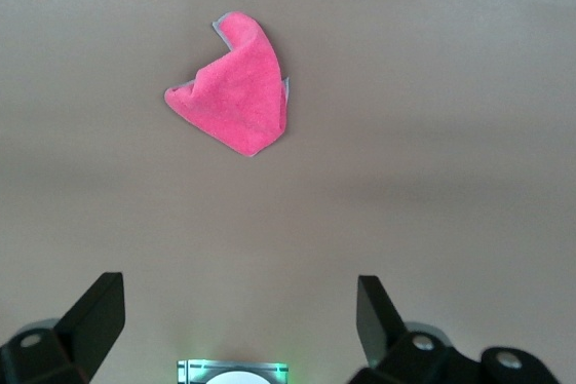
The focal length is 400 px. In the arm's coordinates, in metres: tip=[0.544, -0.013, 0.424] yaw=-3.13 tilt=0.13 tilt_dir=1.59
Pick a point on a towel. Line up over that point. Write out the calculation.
Towel: pixel (234, 99)
Going straight down, the gripper lands at: (259, 113)
Error right in the image ≈ -0.034 m
Error up in the image ≈ 0.021 m
Image right, in the arm's axes = (cos(yaw), sin(yaw)) = (cos(-3.13), sin(-3.13)) = (-1.000, -0.012)
Image up, in the arm's axes = (-sin(yaw), cos(yaw)) = (0.012, -1.000)
Move = error right × image right + error up × image up = -0.034 × (-1.000, -0.012) + 0.021 × (0.012, -1.000) = (0.034, -0.021) m
Target = tip + move = (0.544, -0.013) + (0.034, -0.021) = (0.578, -0.034) m
Length of the move = √(0.034² + (-0.021)²) = 0.040 m
Lined up before the move (within 0.02 m)? 0.040 ≥ 0.02, so no
